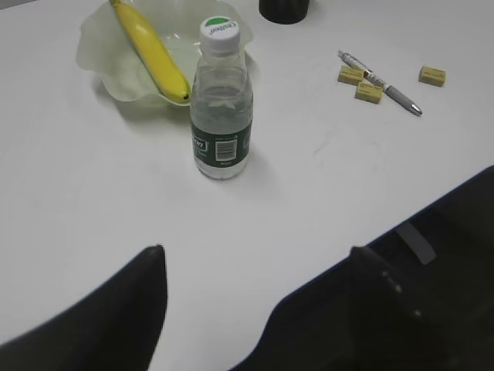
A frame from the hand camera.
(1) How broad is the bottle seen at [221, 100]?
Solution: The bottle seen at [221, 100]: about 5.4 centimeters.
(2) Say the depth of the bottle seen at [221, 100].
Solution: The camera is 32.6 centimeters from the bottle seen at [221, 100].
